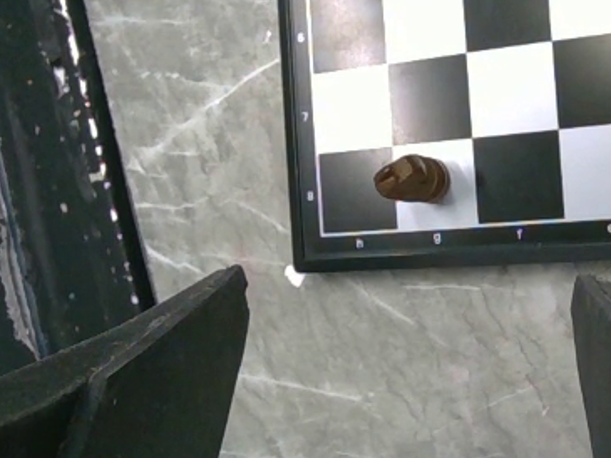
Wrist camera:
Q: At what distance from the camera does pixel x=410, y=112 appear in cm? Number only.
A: 27.0
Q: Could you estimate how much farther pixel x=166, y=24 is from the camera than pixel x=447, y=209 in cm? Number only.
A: 7.8
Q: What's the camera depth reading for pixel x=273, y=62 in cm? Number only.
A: 31.7
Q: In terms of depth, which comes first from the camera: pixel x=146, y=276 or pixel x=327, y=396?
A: pixel x=327, y=396
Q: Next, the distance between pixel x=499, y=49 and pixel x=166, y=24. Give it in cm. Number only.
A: 16.2
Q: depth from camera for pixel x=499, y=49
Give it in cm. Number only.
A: 25.3
